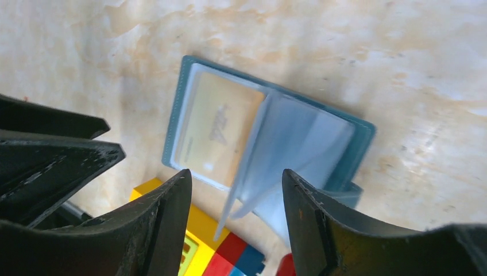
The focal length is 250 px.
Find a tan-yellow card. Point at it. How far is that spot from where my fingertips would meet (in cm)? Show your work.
Where the fingertips would meet: at (237, 174), depth ~ 14.9 cm
Tan-yellow card: at (224, 103), depth ~ 19.7 cm
Forward = object depth - fingertip depth = 19.7 - 14.9 = 4.8 cm
Right of the fingertips ~ -1.1 cm
Down from the fingertips ~ -4.9 cm
Straight-line distance = sqrt(forward**2 + right**2 + down**2) = sqrt(4.8**2 + (-1.1)**2 + (-4.9)**2) = 6.9 cm
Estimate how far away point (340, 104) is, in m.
0.177
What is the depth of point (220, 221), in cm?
23.1
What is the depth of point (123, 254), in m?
0.061
